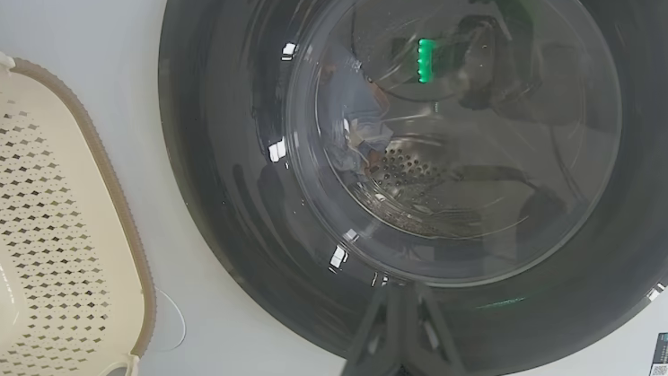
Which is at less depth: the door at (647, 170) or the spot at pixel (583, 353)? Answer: The door at (647, 170) is nearer.
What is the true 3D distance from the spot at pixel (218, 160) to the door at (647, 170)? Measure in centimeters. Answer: 38.0 cm or so.
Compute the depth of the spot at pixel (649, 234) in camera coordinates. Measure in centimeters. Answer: It's 34.3 cm away.
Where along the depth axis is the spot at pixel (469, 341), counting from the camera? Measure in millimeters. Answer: The spot at pixel (469, 341) sits about 422 mm away.
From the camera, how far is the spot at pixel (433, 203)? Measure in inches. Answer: 17.2 in.
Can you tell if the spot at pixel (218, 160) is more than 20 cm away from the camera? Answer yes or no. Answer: Yes.
